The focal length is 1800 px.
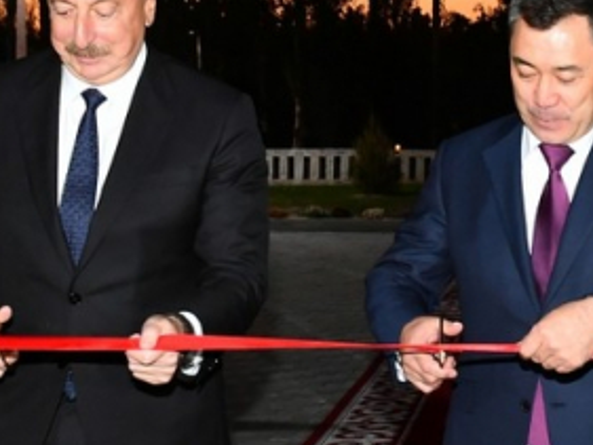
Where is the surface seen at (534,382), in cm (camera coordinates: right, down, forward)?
(49, 33, 379)

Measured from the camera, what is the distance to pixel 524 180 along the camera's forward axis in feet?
12.7

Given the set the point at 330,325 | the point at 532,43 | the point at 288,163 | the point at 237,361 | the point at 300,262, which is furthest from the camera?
the point at 288,163

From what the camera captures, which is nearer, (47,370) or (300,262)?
(47,370)

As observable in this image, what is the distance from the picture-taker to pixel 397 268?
13.1 ft

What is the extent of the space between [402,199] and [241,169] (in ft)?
100.0

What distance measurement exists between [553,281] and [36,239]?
3.66 feet

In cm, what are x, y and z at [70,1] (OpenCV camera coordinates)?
(-49, -48, 386)

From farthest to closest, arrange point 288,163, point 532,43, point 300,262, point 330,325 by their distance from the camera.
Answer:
point 288,163 > point 300,262 > point 330,325 > point 532,43

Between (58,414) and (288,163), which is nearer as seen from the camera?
(58,414)

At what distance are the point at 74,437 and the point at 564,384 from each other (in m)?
1.05

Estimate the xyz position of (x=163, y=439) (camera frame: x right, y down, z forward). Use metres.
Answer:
(-0.29, 0.47, 3.93)

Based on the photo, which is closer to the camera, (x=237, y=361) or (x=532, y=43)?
(x=532, y=43)

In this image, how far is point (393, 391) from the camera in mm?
11301

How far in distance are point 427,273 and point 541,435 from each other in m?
0.44

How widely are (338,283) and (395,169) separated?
1662 centimetres

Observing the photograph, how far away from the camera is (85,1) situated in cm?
385

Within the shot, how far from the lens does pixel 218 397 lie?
4082 millimetres

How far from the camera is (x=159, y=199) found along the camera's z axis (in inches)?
154

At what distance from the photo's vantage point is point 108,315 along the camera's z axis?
3.89m

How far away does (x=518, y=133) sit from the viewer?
391 centimetres

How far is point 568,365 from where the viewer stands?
3.51 m

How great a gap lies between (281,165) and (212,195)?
37.8 m
